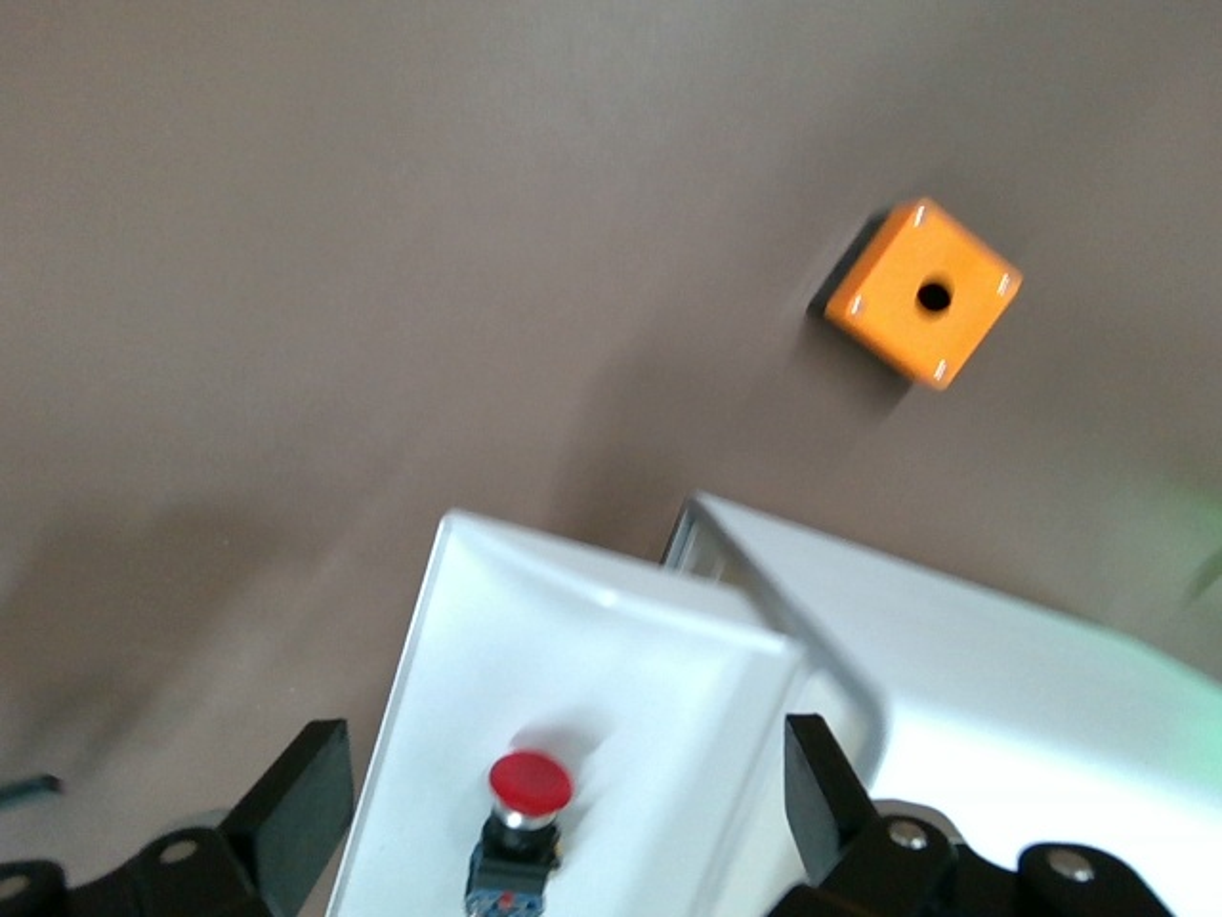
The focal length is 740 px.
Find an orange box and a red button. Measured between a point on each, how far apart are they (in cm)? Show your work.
Orange box: at (927, 287), depth ≈ 41.2 cm
Red button: at (531, 784), depth ≈ 32.4 cm
Difference across the image ≈ 32.0 cm
Depth difference = 41.2 − 32.4 = 8.8 cm
Total distance = √(difference across the image² + depth difference²) = √(32.0² + 8.8²) = 33.2 cm
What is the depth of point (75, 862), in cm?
50.1
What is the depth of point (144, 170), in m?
0.412
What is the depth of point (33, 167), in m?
0.406
